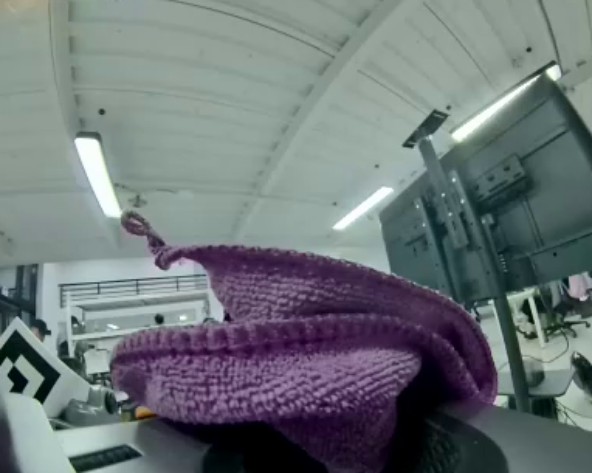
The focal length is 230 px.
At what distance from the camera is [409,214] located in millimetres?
1164

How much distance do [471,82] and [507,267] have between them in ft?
7.026

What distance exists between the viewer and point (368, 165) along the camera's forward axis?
2.837 metres

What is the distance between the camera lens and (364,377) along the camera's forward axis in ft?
0.176

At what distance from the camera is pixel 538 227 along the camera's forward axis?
488 mm

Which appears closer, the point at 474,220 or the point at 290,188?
the point at 474,220

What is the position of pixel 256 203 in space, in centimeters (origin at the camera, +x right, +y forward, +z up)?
(-51.7, 314.2, 42.3)

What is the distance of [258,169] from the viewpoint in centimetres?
276.6

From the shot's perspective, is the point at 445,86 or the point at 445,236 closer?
the point at 445,236

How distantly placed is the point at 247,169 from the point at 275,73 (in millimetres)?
1188

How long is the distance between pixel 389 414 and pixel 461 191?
2.861 feet

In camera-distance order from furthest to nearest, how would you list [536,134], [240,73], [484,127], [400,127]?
1. [400,127]
2. [240,73]
3. [484,127]
4. [536,134]

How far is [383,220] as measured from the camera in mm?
1427

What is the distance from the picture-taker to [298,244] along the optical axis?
485.9cm

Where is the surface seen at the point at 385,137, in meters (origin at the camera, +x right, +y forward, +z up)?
(0.940, 2.410, 1.142)

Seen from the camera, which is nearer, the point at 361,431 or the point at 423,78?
the point at 361,431

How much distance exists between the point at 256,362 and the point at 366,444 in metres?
0.043

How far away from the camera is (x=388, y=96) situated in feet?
6.289

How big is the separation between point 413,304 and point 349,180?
126.87 inches

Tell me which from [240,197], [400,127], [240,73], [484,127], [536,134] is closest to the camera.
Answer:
[536,134]

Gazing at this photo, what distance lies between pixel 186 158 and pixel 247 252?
2.725m

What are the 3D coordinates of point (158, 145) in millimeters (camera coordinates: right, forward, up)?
(-1326, 2163, 869)

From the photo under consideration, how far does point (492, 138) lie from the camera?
0.670m
